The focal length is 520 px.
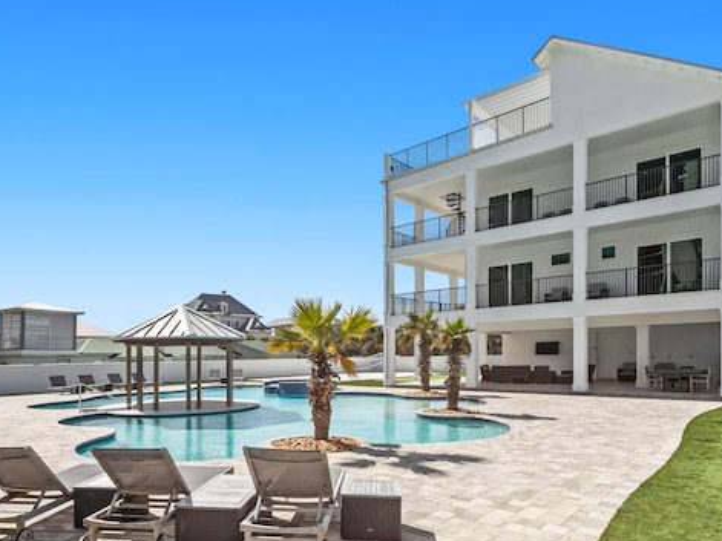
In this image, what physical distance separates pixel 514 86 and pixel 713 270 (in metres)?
11.1

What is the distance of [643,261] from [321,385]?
1696cm

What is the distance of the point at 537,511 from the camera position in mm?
5733

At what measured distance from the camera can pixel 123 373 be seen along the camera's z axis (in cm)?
2415

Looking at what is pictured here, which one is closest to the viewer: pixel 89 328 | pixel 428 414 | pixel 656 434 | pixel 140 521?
pixel 140 521

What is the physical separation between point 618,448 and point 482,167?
15770 millimetres

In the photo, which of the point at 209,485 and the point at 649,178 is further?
the point at 649,178

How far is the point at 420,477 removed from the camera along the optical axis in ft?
23.6

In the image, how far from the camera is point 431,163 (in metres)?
24.8

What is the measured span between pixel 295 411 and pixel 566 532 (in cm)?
1286

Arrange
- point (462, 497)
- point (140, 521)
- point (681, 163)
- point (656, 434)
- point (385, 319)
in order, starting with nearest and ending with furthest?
point (140, 521), point (462, 497), point (656, 434), point (681, 163), point (385, 319)

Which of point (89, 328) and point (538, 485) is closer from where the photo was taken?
point (538, 485)

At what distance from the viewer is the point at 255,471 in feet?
15.3

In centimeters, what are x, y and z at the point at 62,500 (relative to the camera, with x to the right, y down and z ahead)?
(-307, 236, 504)

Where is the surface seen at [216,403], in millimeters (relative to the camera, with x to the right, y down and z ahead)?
(-5081, 4692, 17732)

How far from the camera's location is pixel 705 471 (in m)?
7.50

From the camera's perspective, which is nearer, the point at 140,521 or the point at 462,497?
the point at 140,521

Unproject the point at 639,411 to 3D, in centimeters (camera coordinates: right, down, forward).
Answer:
(736, 376, 1411)

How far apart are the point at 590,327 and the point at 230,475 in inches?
840

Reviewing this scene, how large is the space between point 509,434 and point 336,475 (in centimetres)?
610

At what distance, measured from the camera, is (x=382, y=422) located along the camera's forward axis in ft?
46.6

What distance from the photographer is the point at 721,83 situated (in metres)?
17.8

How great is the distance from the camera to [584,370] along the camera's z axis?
19.7 metres
